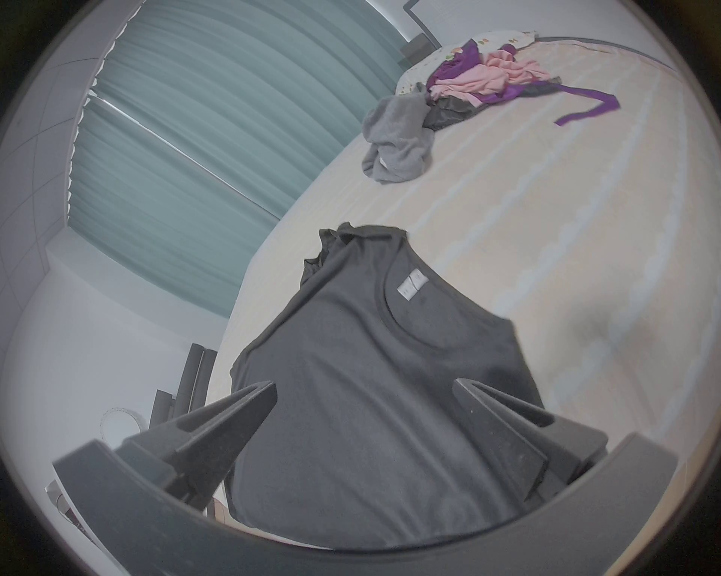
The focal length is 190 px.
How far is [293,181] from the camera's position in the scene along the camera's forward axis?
4.518 ft

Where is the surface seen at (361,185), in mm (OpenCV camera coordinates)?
(3, -266, 468)

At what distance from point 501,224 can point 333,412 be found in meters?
0.271

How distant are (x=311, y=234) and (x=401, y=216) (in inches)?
13.59

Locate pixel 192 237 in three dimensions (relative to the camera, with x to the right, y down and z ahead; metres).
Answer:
(-1.611, -0.488, 1.480)

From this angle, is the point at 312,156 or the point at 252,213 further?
the point at 252,213

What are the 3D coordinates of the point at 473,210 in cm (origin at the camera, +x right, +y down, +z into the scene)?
(13.0, -9.0, 19.7)

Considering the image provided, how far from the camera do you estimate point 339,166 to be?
808mm

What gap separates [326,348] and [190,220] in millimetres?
1993

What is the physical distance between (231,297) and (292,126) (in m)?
1.986

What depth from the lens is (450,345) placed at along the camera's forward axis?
15.1cm

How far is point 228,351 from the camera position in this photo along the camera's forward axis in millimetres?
697

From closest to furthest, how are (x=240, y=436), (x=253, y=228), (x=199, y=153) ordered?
(x=240, y=436), (x=199, y=153), (x=253, y=228)

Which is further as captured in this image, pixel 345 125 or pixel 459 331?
pixel 345 125

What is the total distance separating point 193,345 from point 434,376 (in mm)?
2627

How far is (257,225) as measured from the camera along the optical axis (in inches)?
61.55

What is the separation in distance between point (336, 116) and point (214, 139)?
3.005 feet

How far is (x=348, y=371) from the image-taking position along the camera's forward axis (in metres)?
0.213

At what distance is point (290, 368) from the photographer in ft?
0.977

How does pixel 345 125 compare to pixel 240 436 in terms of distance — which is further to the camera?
pixel 345 125

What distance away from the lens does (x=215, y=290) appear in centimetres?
200.7

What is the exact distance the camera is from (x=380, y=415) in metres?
0.160

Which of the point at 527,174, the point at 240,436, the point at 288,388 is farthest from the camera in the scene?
the point at 288,388
